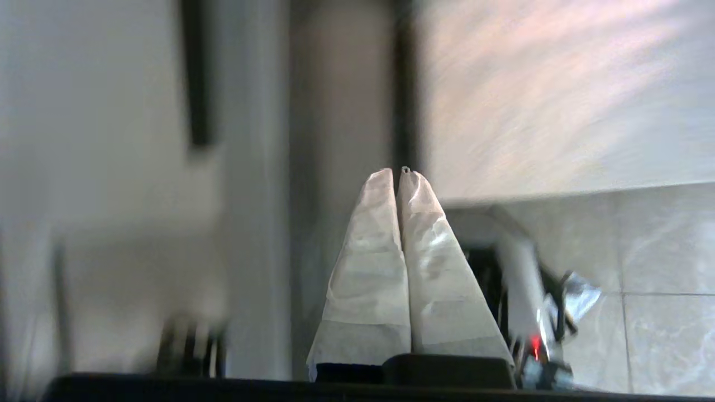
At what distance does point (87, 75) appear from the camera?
0.587m

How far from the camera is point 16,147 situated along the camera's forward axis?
669mm

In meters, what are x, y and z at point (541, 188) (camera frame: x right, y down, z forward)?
(0.180, -0.014, 0.350)

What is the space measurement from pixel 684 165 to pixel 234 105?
49.3 cm

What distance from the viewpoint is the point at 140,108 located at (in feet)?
1.824

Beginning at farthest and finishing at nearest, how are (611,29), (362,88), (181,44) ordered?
(181,44)
(362,88)
(611,29)

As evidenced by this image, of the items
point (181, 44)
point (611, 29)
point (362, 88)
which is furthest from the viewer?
point (181, 44)

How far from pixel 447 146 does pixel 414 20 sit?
0.463 feet

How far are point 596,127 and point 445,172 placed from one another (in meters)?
0.144

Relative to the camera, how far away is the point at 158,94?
541mm

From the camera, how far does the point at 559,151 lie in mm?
342

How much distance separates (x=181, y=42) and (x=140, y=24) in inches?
3.89

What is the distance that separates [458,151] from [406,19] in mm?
156

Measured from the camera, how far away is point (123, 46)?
565mm

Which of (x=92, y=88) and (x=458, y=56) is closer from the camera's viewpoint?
(x=458, y=56)

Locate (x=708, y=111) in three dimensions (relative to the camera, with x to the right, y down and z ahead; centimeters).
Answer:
(29.7, -7.7, 30.0)

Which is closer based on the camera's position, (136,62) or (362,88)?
(362,88)

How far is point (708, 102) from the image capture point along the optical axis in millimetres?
299

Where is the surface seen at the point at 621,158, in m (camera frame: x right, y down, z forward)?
(0.241, -0.041, 0.324)

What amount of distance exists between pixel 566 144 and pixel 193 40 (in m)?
0.495

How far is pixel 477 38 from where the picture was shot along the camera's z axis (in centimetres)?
36.5

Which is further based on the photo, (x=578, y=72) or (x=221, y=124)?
(x=221, y=124)

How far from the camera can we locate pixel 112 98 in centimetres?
57.2
